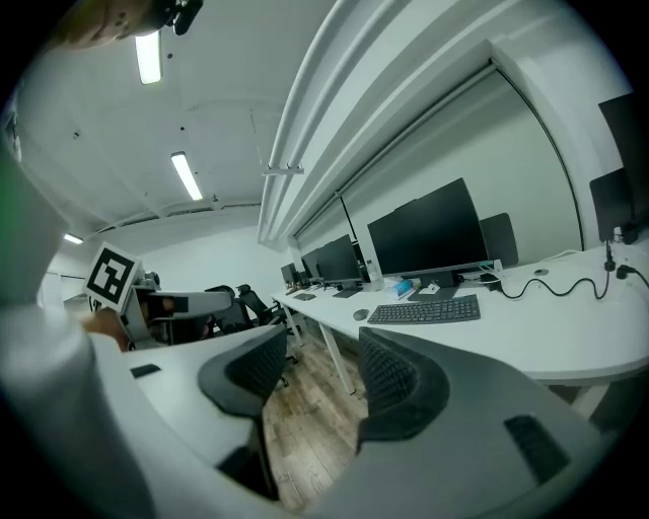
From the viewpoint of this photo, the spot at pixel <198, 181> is 2.240 m away.
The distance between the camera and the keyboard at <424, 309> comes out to 0.494 m.
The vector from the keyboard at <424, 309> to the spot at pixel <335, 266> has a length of 0.783 m.
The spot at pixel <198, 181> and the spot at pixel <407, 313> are 3.579 m apart.
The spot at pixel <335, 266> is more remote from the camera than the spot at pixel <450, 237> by 0.725 m.
